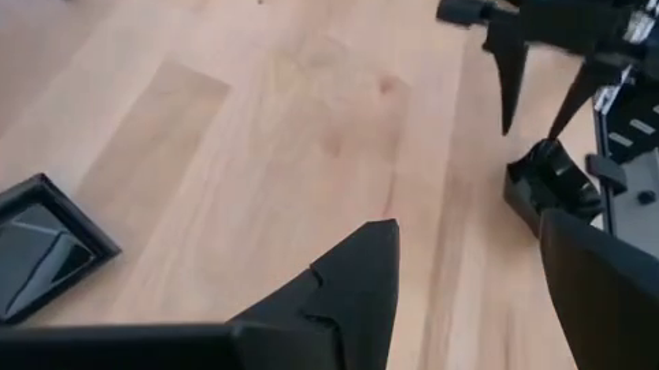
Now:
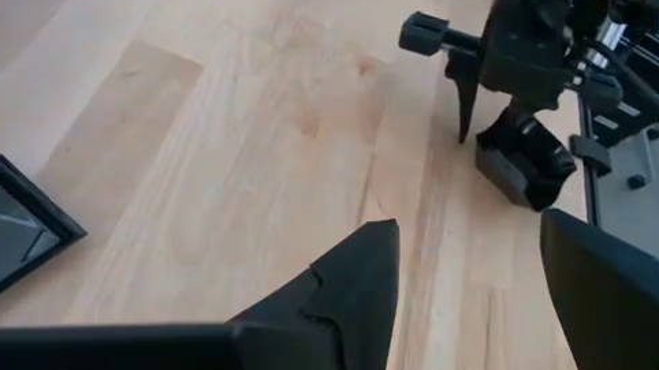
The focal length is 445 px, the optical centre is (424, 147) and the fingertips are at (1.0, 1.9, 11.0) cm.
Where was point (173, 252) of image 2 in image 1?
[201, 270]
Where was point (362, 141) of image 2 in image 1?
[384, 160]
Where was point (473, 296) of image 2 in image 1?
[492, 319]
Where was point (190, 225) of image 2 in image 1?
[218, 244]
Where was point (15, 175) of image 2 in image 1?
[54, 193]
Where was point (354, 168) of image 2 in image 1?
[376, 188]
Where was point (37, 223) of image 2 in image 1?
[74, 239]
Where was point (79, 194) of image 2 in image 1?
[114, 212]
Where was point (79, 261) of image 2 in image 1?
[113, 278]
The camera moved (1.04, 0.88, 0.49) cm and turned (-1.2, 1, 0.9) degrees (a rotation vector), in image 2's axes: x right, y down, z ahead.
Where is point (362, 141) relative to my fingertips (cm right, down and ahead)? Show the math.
Match in image 1: (384, 160)
Lens distortion: small
Without the rotation = (384, 160) rotated by (1.2, -1, -0.9) degrees = (376, 151)
Disparity in x = 376 - 362 = 14 px
Pixels from centre = 376 - 424 = -48 px
Depth = (focal length * move right - pixels from centre * move ahead) / disparity = (445 * 1.04 - (-48) * 0.49) / 14 = (462.8 - (-23.52)) / 14 = 486.32 / 14 = 34.7 cm
Right of the camera = (x - centre x) * depth / focal length = (362 - 424) * 34.7 / 445 = -4.8 cm
Down from the camera = (y - centre y) * depth / focal length = (141 - 147) * 34.7 / 445 = -0.5 cm
Offset = (right, down, depth) - fingertips = (-4.8, -0.5, 34.7) - (1.0, 1.9, 11.0) = (-5.8, -2.4, 23.7) cm
Would the fingertips close on that exact spot? no
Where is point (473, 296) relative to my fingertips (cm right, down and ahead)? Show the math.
Match in image 1: (492, 319)
Lens distortion: small
Without the rotation = (492, 319) rotated by (1.2, -1, -0.9) degrees = (486, 307)
Disparity in x = 486 - 473 = 13 px
Pixels from centre = 486 - 424 = 62 px
Depth = (focal length * move right - pixels from centre * move ahead) / disparity = (445 * 1.04 - 62 * 0.49) / 13 = (462.8 - 30.38) / 13 = 432.42 / 13 = 33.3 cm
Right of the camera = (x - centre x) * depth / focal length = (473 - 424) * 33.3 / 445 = 3.7 cm
Down from the camera = (y - centre y) * depth / focal length = (296 - 147) * 33.3 / 445 = 11.1 cm
Offset = (right, down, depth) - fingertips = (3.7, 11.1, 33.3) - (1.0, 1.9, 11.0) = (2.7, 9.2, 22.3) cm
Would the fingertips close on that exact spot? no
